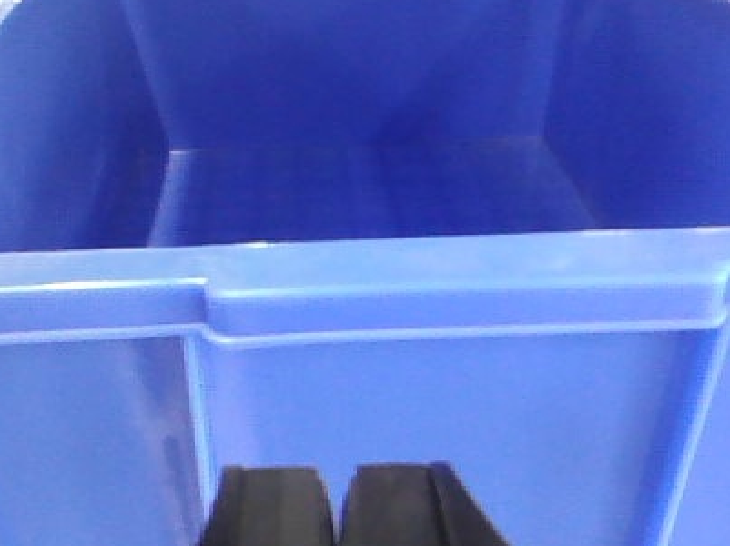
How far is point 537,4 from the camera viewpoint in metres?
0.64

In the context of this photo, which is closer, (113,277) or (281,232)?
(113,277)

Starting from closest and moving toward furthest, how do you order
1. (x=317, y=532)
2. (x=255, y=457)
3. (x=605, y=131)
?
(x=317, y=532) < (x=255, y=457) < (x=605, y=131)

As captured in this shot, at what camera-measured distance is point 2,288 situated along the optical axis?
8.39 inches

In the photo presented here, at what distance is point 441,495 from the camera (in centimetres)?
10.1

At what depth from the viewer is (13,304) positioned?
213mm

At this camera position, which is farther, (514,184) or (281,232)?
(514,184)

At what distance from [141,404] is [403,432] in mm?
72

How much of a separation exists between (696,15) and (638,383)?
263 mm

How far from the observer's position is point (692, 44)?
448mm

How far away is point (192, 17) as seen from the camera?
24.79 inches

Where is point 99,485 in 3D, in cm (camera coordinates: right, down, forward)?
(-7.6, 6.0, 25.4)

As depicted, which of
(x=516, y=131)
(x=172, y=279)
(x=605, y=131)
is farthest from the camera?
(x=516, y=131)

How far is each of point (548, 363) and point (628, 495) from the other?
0.203 feet

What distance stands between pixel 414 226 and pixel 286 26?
179mm

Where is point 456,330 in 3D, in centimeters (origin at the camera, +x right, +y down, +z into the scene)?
(2.2, 1.4, 22.1)

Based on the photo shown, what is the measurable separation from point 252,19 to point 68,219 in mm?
233

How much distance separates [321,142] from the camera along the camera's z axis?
682mm

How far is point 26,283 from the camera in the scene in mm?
214

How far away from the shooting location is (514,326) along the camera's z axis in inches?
8.74

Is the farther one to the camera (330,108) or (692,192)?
(330,108)

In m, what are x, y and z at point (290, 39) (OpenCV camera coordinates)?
(-0.053, -0.167, 0.643)

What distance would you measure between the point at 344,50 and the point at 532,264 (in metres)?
0.46
